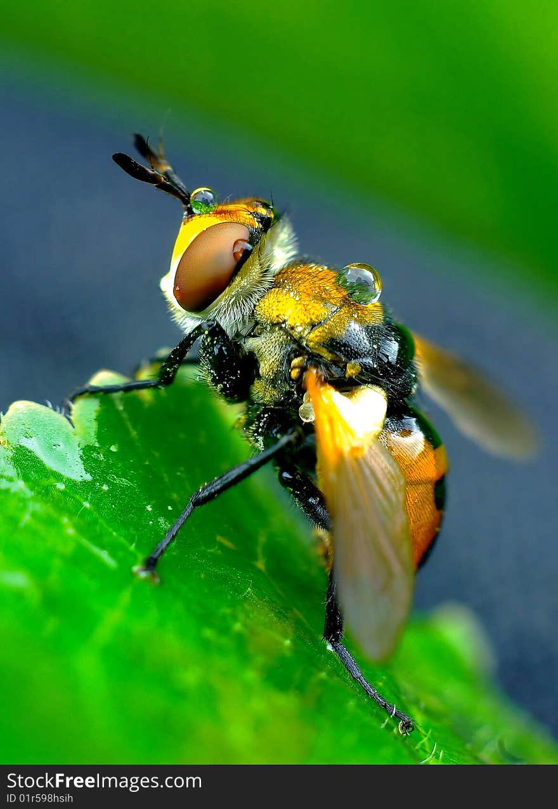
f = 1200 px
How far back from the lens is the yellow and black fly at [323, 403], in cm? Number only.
2.3

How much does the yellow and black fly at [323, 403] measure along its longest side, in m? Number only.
0.014

